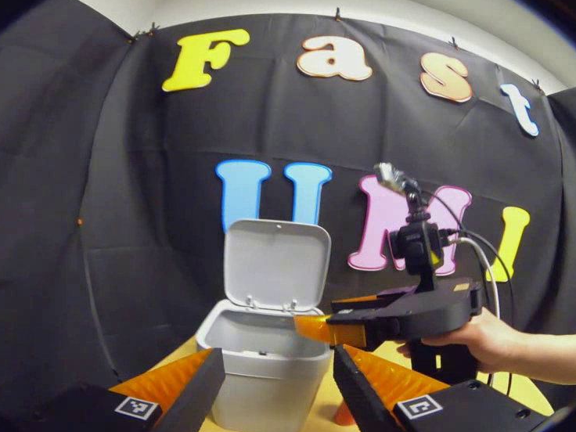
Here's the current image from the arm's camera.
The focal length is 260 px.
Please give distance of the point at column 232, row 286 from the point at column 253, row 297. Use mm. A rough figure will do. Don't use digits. fifty-four millimetres
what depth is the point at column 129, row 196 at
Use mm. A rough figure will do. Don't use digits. seven hundred fifty-five millimetres
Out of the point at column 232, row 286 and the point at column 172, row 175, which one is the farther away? the point at column 172, row 175
